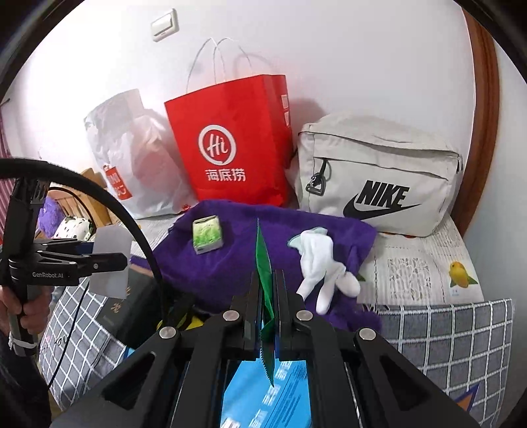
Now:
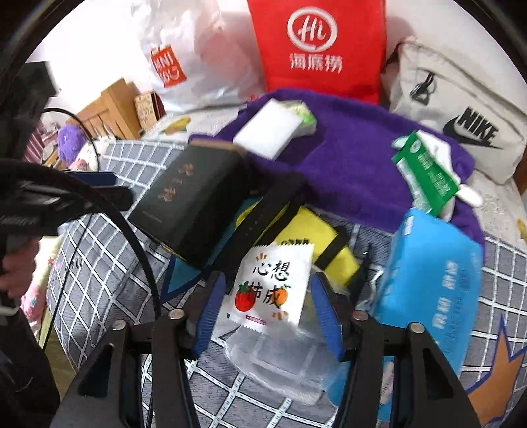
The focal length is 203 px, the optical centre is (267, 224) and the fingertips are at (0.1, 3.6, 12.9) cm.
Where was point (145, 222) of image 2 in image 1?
[104, 324]
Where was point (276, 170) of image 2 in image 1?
[181, 289]
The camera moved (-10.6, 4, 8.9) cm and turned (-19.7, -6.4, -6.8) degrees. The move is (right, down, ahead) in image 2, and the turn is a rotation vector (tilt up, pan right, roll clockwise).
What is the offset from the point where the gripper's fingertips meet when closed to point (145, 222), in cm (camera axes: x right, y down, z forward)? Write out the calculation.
Match in image 1: (104, 324)
Lens distortion: too large to triangulate
Depth: about 15.8 cm
Right of the camera: about -10.9 cm
Down from the camera: about -0.1 cm
Offset = (right, down, depth) - fingertips = (-10.9, -0.1, 15.8) - (0.1, 3.6, 12.9) = (-11.0, -3.7, 2.9) cm
Between the fingers? no
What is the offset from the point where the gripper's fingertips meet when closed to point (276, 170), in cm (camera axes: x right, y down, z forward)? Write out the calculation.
Match in image 1: (181, 289)
Lens distortion: too large to triangulate
Depth: about 19.9 cm
Right of the camera = (x - centre x) * depth / focal length = (276 - 267) * 19.9 / 203 = 0.9 cm
Down from the camera = (y - centre y) * depth / focal length = (170 - 224) * 19.9 / 203 = -5.3 cm
Offset = (right, down, depth) - fingertips = (0.9, -5.3, 19.9) - (0.1, 3.6, 12.9) = (0.8, -8.9, 7.0) cm
Between the fingers? no
